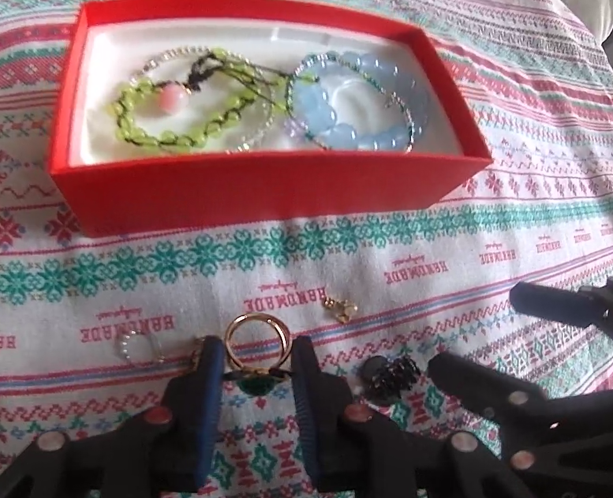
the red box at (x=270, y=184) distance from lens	5 in
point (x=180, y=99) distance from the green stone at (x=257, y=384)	4 in
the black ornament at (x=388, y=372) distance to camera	6 in
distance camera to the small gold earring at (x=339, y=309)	6 in
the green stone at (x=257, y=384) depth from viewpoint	5 in
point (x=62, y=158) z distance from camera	4 in
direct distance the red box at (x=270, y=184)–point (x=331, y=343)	3 in
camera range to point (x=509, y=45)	12 in
